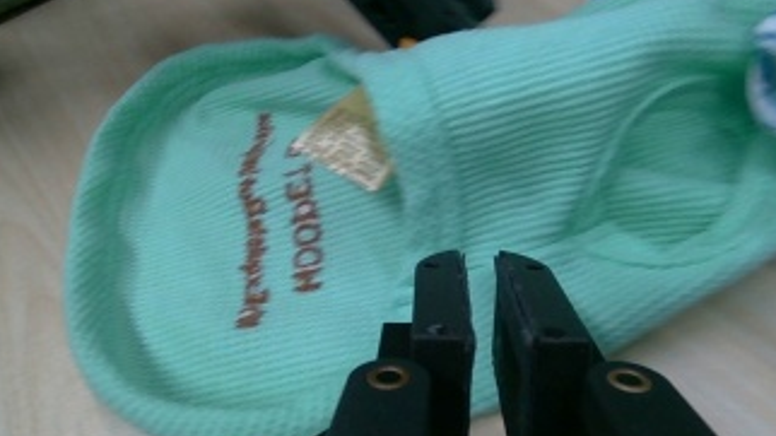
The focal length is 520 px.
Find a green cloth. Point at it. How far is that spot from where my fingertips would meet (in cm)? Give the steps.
Where the fingertips would meet: at (466, 295), depth ≈ 11.2 cm
Green cloth: at (584, 155), depth ≈ 11.4 cm
Forward = object depth - fingertip depth = 11.4 - 11.2 = 0.2 cm
Right of the fingertips ≈ 2.6 cm
Down from the fingertips ≈ -3.0 cm
Total distance = sqrt(forward^2 + right^2 + down^2) = sqrt(0.2^2 + 2.6^2 + (-3.0)^2) = 4.0 cm
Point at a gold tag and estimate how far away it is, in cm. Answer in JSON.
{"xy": [338, 140], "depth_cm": 13.5}
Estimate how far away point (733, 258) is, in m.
0.114
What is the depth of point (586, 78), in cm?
10.6
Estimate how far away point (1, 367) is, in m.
0.162
